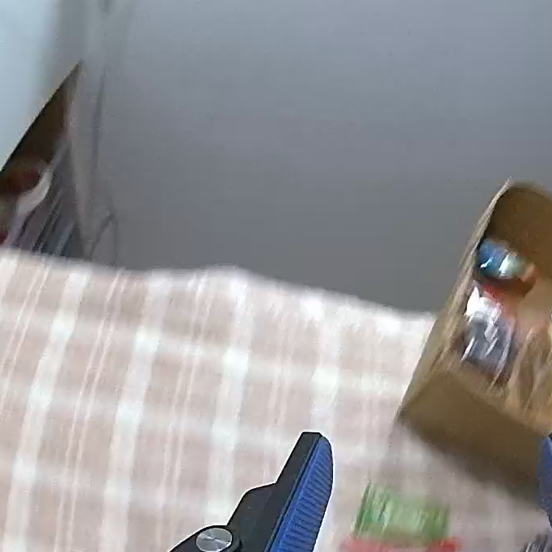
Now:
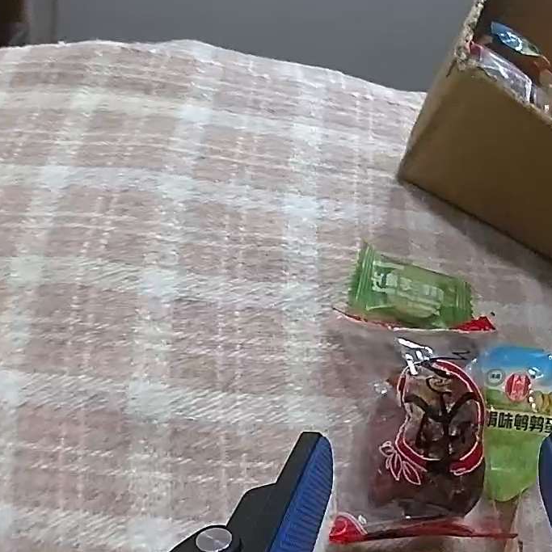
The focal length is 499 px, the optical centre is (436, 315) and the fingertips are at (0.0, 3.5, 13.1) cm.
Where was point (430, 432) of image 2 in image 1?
out of view
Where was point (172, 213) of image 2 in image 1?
[223, 455]
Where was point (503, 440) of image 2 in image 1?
out of view
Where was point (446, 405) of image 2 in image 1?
out of view
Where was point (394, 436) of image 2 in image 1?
out of view
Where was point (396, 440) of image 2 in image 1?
out of view
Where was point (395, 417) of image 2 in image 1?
out of view
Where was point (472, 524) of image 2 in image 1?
out of view
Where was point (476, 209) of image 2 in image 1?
[458, 445]
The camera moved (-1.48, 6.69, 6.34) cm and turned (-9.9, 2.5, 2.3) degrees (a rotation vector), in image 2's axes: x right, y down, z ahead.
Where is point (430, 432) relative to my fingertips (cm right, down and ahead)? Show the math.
Same point in image 1: out of view, so can't triangulate
Estimated depth ≈ 12.6 cm
Right of the camera = (x - centre x) × depth / focal length = (430 - 436) × 12.6 / 499 = -0.2 cm
Down from the camera = (y - centre y) × depth / focal length = (432 - 315) × 12.6 / 499 = 3.0 cm
Offset = (right, down, depth) - fingertips = (-0.2, 3.0, 12.6) - (0.0, 3.5, 13.1) = (-0.2, -0.5, -0.5) cm
Would the fingertips close on that exact spot? yes
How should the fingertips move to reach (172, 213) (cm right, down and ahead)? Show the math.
Same point in image 1: (223, 455)
Lens distortion: too large to triangulate
Estimated depth ≈ 15.1 cm
Right of the camera ≈ -9.0 cm
Down from the camera ≈ -3.5 cm
Offset = (right, down, depth) - fingertips = (-9.0, -3.5, 15.1) - (0.0, 3.5, 13.1) = (-9.0, -7.0, 2.0) cm
Would the fingertips close on that exact spot? no
